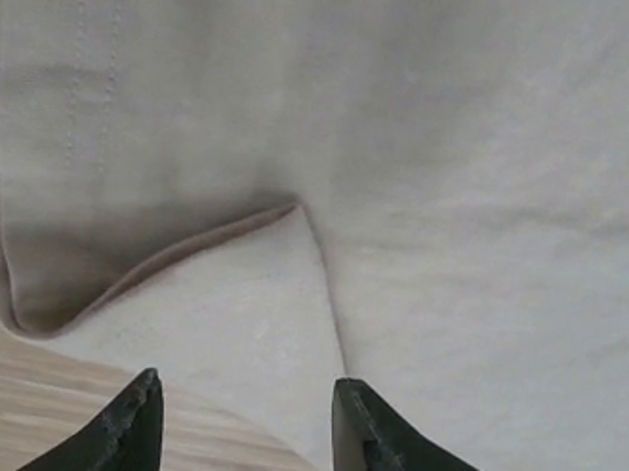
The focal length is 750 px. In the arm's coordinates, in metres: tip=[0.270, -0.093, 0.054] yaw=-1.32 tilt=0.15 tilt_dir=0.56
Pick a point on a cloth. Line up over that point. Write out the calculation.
Cloth: pixel (488, 130)
Going straight down, the gripper lands at: (261, 257)
Gap right in the picture ≈ 0.048 m
Gap up in the picture ≈ 0.035 m
Picture right, in the arm's axes = (cos(yaw), sin(yaw)) = (cos(-1.32), sin(-1.32)) = (0.248, -0.969)
Picture up, in the arm's axes = (-sin(yaw), cos(yaw)) = (0.969, 0.248)
Move = gap right · picture right + gap up · picture up = 0.048 · (0.248, -0.969) + 0.035 · (0.969, 0.248) = (0.046, -0.038) m
Goal = tip + move = (0.270, -0.093) + (0.046, -0.038) = (0.316, -0.131) m
Distance to move = √(0.046² + (-0.038)²) = 0.060 m
Already lined up (within 0.02 m)? 0.060 ≥ 0.02, so no
